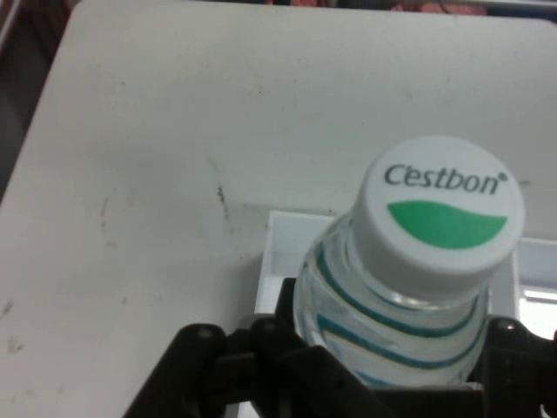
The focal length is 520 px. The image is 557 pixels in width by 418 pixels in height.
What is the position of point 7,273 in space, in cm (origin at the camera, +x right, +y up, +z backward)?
(-25.5, -6.2, -49.9)

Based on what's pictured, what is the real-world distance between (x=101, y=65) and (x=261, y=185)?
0.248 meters

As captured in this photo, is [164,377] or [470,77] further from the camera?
[470,77]

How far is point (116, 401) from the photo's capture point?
44.6cm

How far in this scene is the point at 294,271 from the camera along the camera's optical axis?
1.605 feet

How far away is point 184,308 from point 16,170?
0.238 metres

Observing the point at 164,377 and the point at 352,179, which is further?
the point at 352,179

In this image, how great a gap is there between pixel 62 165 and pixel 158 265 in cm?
15.8

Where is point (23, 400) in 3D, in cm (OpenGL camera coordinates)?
(-21.5, -16.2, -44.7)

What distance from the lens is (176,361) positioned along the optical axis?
0.377 ft

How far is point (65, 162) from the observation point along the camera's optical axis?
0.555 meters

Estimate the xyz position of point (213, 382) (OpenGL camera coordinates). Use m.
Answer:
(-0.015, -0.041, -0.123)

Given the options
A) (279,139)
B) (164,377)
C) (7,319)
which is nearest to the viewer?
(164,377)

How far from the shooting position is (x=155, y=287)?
0.491 meters

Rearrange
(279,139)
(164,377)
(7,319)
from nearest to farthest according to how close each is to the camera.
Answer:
(164,377)
(7,319)
(279,139)

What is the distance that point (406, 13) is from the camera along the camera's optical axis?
2.134 feet

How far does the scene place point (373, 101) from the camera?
0.587 metres

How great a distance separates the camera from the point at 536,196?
530 mm

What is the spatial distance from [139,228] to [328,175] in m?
0.197

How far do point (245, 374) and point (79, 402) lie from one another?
379mm

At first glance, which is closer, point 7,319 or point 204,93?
point 7,319

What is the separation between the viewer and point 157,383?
4.23 inches

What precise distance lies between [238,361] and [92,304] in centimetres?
39.8
